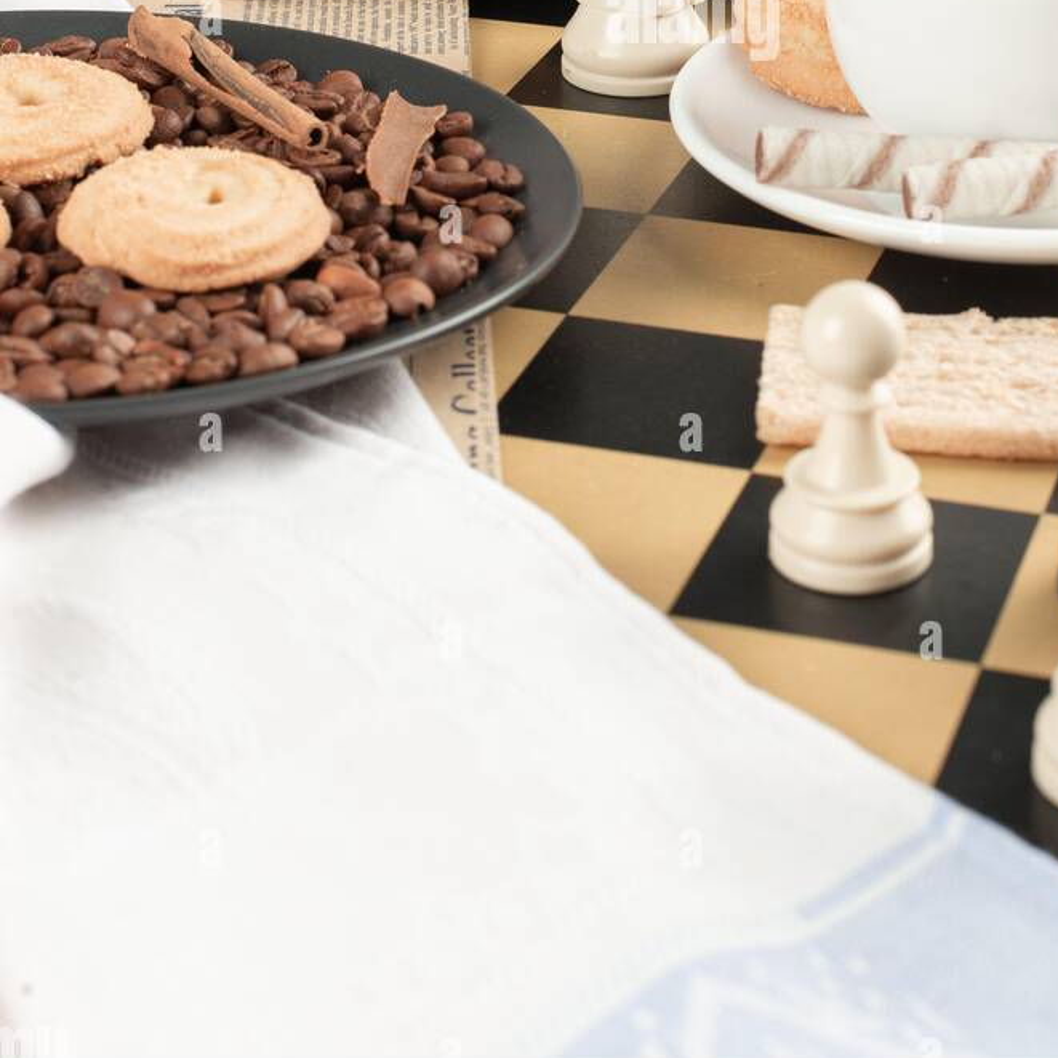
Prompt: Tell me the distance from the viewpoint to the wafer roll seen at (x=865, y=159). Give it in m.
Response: Roughly 0.591 metres.

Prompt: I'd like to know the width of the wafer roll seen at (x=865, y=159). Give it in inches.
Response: Roughly 0.4 inches.

